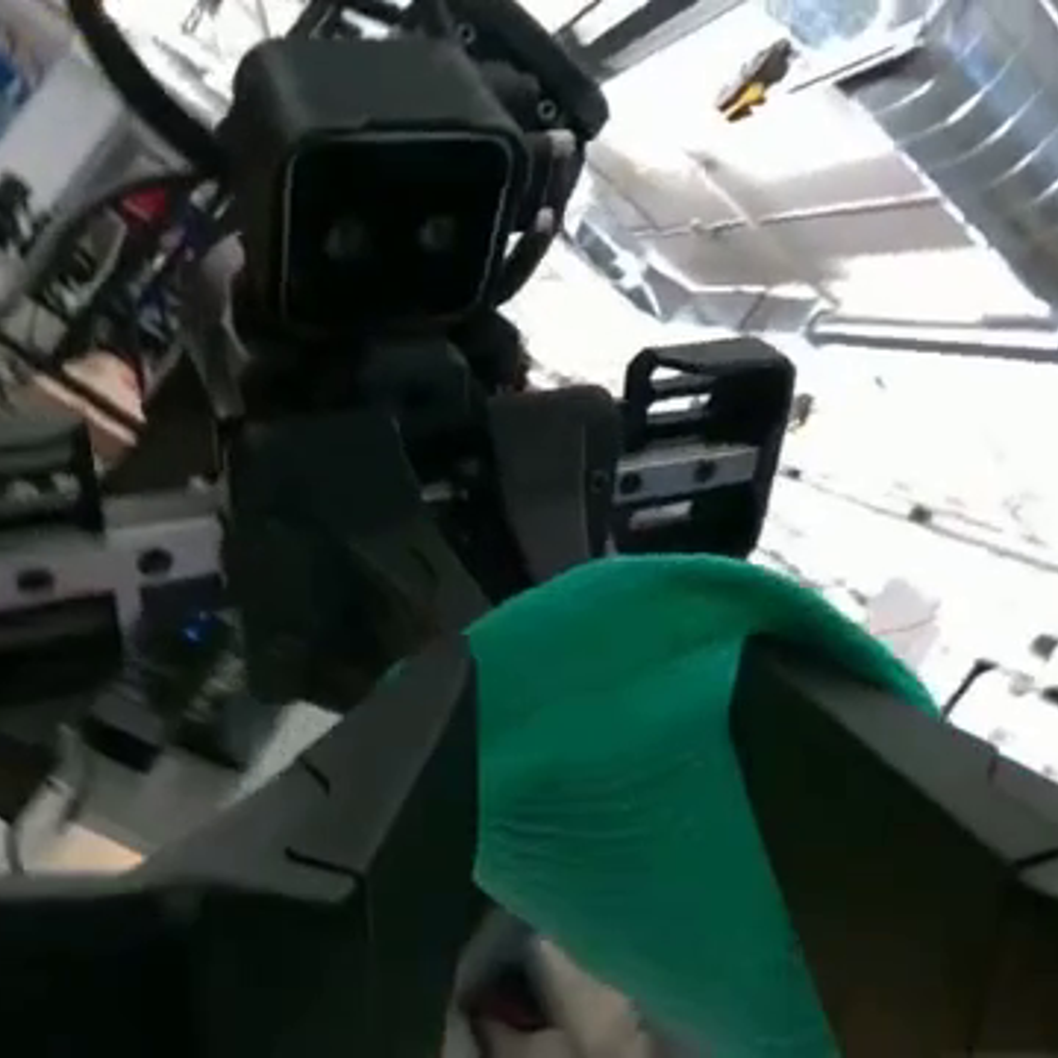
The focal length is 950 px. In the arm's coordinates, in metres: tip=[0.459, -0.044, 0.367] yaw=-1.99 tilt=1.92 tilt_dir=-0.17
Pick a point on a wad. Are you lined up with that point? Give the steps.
Wad: at (603, 839)
Where the gripper would land if lowered vertically: (514, 810)
Gap right in the image ≈ 0.010 m
Gap up in the image ≈ -0.004 m
Image right, in the arm's axes = (cos(yaw), sin(yaw)) = (cos(-1.99), sin(-1.99)) = (-0.407, -0.913)
Image up, in the arm's axes = (-sin(yaw), cos(yaw)) = (0.913, -0.407)
Move = gap right · image right + gap up · image up = 0.010 · (-0.407, -0.913) + (-0.004) · (0.913, -0.407) = (-0.008, -0.008) m
Goal = tip + move = (0.459, -0.044) + (-0.008, -0.008) = (0.451, -0.052) m
Distance to move = √((-0.008)² + (-0.008)²) = 0.011 m
Lined up (within 0.02 m)? 0.011 < 0.02, so yes
